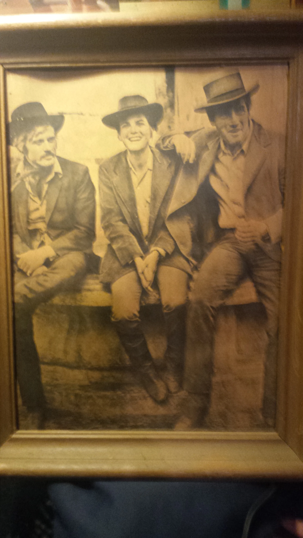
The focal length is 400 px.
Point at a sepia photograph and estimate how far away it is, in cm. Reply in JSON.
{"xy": [146, 246], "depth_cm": 38.0}
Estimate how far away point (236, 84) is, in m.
0.367
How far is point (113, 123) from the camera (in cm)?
37.2
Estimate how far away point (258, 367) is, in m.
0.384
